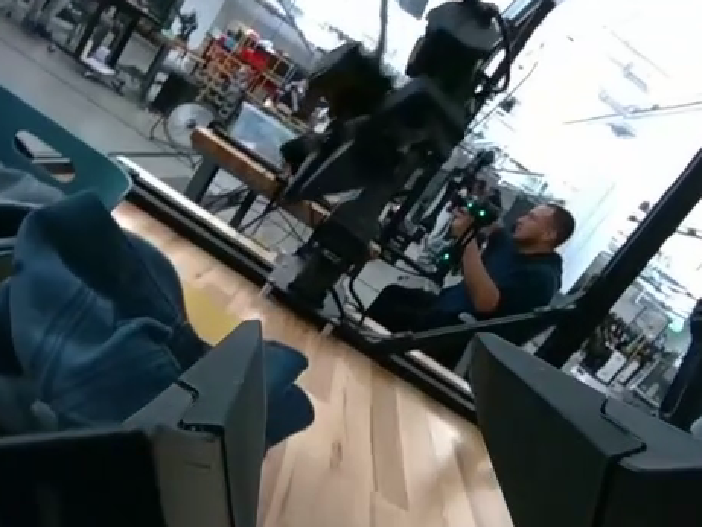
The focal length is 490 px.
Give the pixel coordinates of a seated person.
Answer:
(515, 261)

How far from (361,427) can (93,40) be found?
516.3cm

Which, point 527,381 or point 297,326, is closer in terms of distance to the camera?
point 527,381

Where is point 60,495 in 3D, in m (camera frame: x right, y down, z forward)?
(-0.020, 0.016, 0.034)

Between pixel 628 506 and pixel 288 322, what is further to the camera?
pixel 288 322

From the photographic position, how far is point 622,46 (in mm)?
3759

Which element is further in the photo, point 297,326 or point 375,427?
point 297,326

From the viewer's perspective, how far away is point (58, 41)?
456.2 centimetres

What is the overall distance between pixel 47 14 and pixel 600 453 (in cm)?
573.3

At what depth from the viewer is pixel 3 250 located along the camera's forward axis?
0.313m

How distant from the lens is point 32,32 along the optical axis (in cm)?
455.9

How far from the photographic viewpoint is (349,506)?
1.313 ft

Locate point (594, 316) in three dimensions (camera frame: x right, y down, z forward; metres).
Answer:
(0.389, 0.084, 0.776)

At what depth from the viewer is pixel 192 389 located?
0.234 ft

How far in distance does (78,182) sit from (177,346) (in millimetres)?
197

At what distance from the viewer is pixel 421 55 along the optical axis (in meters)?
0.433

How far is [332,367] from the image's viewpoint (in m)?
0.613

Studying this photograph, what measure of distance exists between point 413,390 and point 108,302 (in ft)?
1.592
